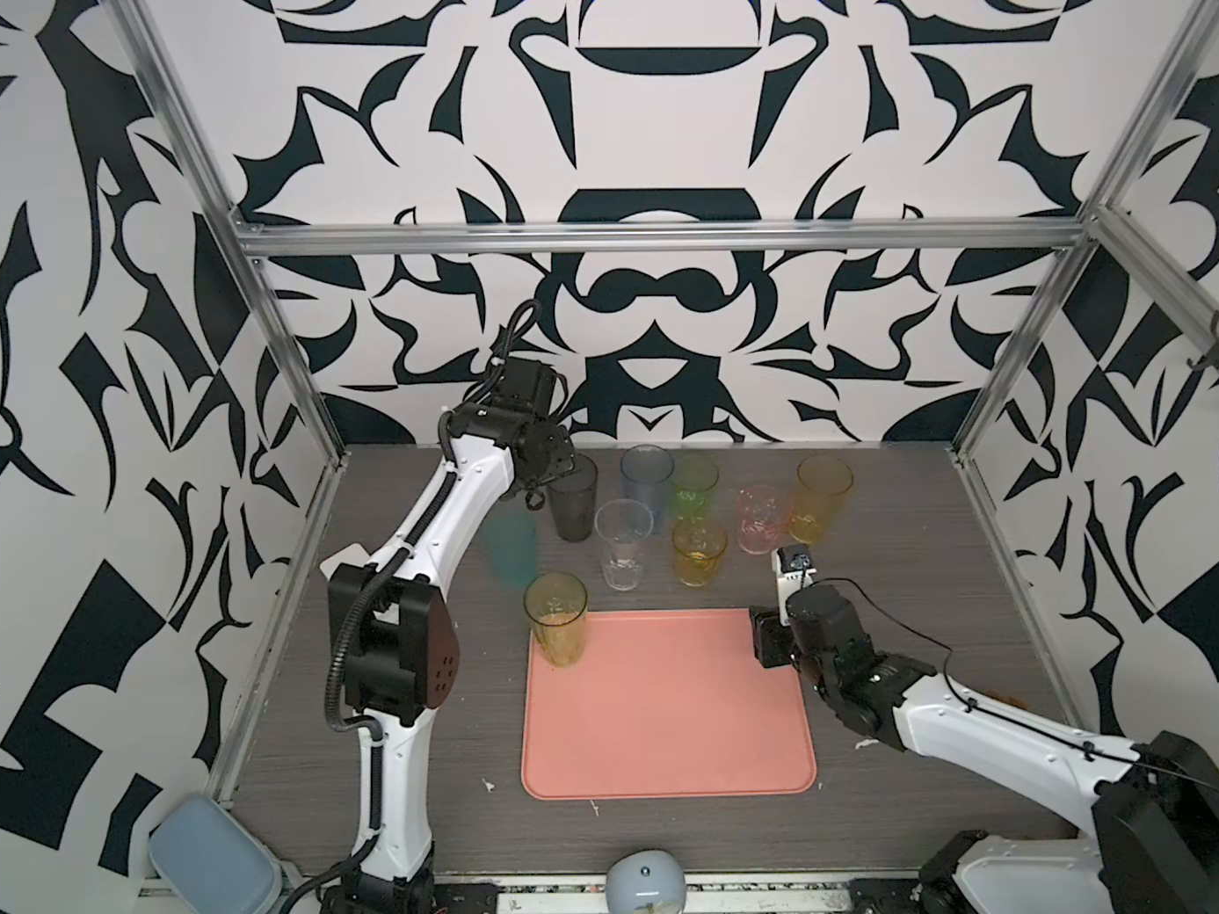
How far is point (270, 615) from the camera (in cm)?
106.9
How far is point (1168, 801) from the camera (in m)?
0.481
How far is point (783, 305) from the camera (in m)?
1.081
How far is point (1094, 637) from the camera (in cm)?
94.0
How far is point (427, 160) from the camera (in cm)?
89.4
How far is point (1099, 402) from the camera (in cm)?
94.8
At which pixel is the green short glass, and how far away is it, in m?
(693, 476), 1.077 m
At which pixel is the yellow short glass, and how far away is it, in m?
(700, 543), 1.052 m
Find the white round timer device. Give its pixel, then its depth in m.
(647, 888), 0.698 m
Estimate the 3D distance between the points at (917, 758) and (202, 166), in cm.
109.3
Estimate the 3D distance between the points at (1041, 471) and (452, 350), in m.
0.982
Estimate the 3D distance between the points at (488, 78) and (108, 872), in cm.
101.9
